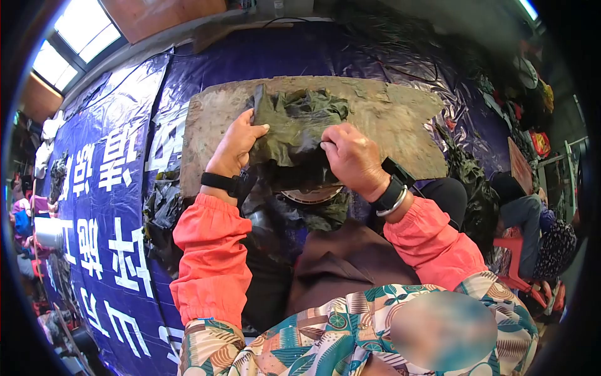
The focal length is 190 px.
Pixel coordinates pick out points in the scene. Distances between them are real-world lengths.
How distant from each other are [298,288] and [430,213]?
0.866 ft

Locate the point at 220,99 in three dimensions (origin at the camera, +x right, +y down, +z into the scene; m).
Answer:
(-0.204, -0.223, 0.418)

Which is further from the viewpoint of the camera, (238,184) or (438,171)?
(438,171)

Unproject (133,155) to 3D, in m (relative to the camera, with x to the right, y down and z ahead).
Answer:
(-0.975, -0.190, 0.780)

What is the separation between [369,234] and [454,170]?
32.15 inches

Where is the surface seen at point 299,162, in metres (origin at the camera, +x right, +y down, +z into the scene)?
(-0.005, -0.050, 0.378)

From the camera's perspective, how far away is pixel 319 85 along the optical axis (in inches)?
17.40

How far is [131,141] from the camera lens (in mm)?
791

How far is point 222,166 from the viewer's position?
28.7 cm

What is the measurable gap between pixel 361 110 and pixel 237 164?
32.8cm

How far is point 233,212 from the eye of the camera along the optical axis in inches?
11.17

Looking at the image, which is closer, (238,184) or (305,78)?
(238,184)

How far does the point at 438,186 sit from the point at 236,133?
468 mm

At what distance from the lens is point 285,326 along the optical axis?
204mm

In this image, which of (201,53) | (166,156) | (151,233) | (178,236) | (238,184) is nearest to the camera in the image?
(178,236)

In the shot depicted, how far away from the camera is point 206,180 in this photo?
0.281 meters

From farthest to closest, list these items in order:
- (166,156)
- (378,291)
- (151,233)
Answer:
(166,156)
(151,233)
(378,291)

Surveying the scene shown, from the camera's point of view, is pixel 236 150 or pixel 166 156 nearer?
pixel 236 150

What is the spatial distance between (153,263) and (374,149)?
104.8cm

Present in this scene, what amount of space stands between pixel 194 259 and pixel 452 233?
0.417 m

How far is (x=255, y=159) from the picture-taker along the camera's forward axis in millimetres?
336

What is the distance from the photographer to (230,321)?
19.8cm

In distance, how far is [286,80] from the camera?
0.442 meters
